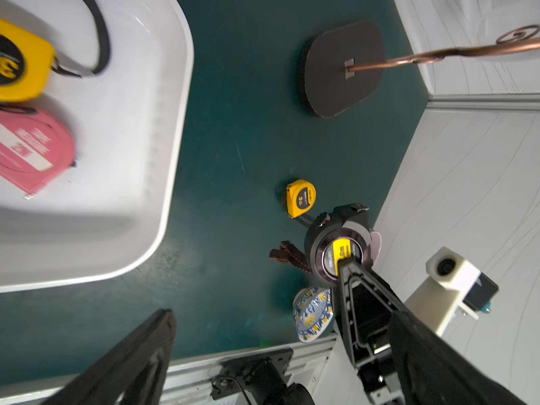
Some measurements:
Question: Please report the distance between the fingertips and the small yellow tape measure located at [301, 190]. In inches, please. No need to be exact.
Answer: 12 in

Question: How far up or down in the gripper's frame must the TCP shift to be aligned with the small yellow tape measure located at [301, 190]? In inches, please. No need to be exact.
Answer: down: 3 in

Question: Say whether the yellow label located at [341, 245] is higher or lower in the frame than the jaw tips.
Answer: higher

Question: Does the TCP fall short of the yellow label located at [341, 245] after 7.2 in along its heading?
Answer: no

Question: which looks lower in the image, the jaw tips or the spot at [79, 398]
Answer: the spot at [79, 398]

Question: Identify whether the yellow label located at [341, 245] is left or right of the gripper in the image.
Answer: right

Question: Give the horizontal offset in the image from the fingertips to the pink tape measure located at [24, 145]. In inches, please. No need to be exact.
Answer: left: 8 in

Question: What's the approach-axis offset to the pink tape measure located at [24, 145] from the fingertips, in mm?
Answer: 118 mm

